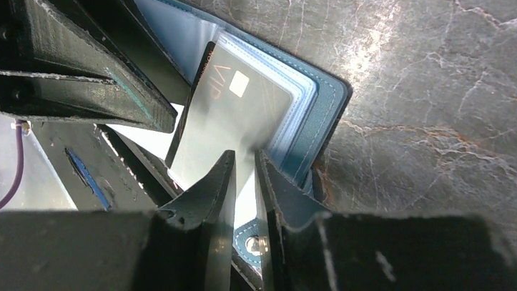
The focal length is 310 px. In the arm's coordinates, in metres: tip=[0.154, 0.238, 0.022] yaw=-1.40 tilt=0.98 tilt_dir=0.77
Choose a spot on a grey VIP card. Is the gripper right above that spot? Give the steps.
Grey VIP card: at (239, 104)
Spot straight below the gripper: (263, 150)
Error right in the picture ≈ -0.007 m
Error up in the picture ≈ 0.025 m
Picture right, in the arm's axes = (cos(yaw), sin(yaw)) = (cos(-1.40), sin(-1.40)) = (0.170, -0.985)
Picture up, in the arm's axes = (-sin(yaw), cos(yaw)) = (0.985, 0.170)
Move = error right * picture right + error up * picture up = -0.007 * (0.170, -0.985) + 0.025 * (0.985, 0.170) = (0.023, 0.011) m
Target = tip + move = (0.154, 0.238) + (0.023, 0.011) = (0.177, 0.249) m
Distance to move = sqrt(0.023^2 + 0.011^2) = 0.025 m
Lined up (within 0.02 m)? 0.025 >= 0.02, so no
